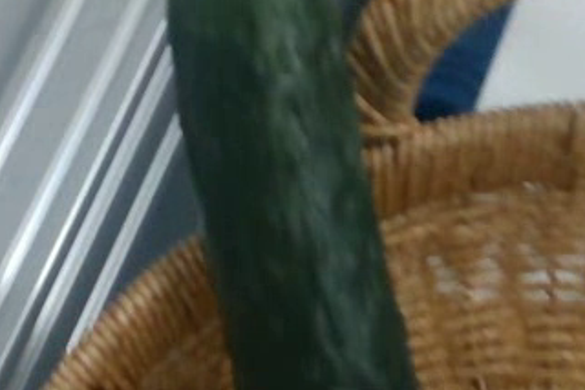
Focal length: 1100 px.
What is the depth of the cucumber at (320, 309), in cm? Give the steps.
Physical size ≈ 3.3 cm
Opposite edges: (227, 330), (391, 294)
Apparent size = √((391 − 227)² + (330 − 294)²) = 168 px
Distance from the camera = focal length × physical size ÷ apparent size = 1100 × 3.3 ÷ 168 = 21.6 cm
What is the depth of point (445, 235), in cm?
28.2
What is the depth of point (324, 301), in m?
0.211
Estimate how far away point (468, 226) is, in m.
0.281
